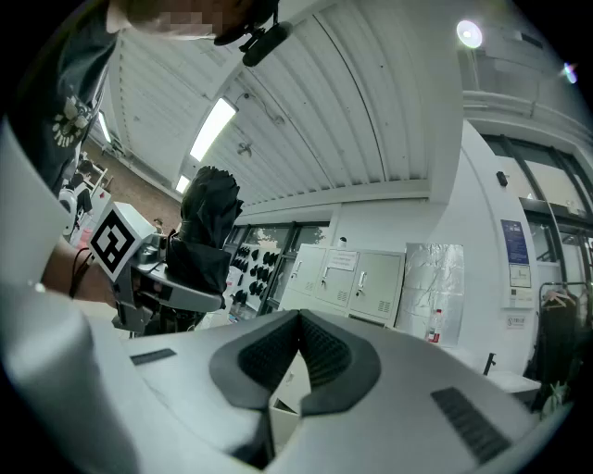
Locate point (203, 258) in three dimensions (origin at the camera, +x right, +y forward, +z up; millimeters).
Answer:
(-124, 162, -27)

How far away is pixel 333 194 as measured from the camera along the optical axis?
1.990 metres

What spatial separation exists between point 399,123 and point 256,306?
3.353 meters

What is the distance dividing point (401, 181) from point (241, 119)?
2.101 m

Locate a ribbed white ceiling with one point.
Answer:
(352, 101)

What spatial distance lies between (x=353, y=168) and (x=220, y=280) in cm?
185.8

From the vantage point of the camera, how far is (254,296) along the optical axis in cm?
264.6

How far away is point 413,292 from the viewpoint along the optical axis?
73.6 centimetres

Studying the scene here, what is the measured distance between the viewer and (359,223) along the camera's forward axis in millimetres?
1653

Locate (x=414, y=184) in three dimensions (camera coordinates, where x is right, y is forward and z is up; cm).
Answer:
(134.5, 128.8, 62.0)

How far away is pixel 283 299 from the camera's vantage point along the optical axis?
1.218m

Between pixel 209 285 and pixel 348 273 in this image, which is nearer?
pixel 209 285

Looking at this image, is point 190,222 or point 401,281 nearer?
point 190,222

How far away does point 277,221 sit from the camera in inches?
122.60

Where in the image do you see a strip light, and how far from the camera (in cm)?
(214, 127), 112.4 cm

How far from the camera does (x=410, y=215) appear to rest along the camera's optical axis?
1310 millimetres

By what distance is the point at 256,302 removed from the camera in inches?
100.64

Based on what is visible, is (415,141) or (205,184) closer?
(205,184)

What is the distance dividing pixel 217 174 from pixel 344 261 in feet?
3.424
